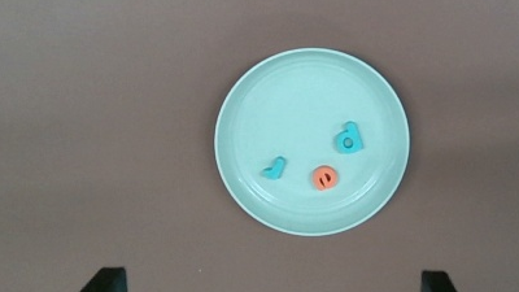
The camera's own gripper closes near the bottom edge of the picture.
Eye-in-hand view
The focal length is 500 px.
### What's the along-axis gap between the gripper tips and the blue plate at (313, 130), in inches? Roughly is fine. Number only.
14

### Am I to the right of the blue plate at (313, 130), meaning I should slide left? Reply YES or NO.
NO

